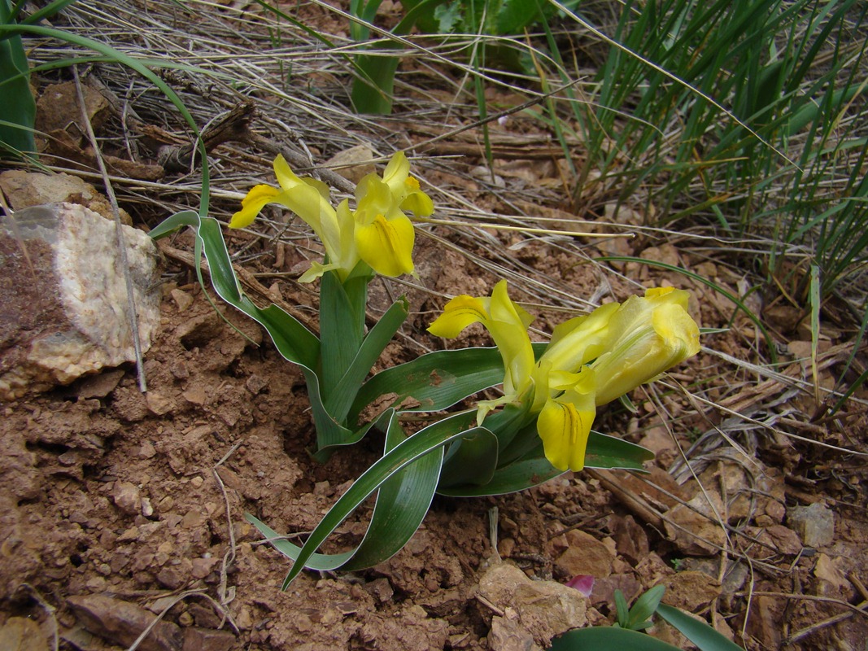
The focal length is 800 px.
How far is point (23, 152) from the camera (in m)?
0.255
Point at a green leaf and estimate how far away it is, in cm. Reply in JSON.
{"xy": [367, 486], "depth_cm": 20.2}
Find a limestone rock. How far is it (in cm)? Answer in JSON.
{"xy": [697, 525], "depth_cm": 27.3}
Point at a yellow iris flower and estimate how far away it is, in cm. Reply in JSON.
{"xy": [577, 359], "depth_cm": 22.0}
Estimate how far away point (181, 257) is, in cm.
25.9
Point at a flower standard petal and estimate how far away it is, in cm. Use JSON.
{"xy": [646, 342], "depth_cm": 21.3}
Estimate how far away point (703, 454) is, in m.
0.300
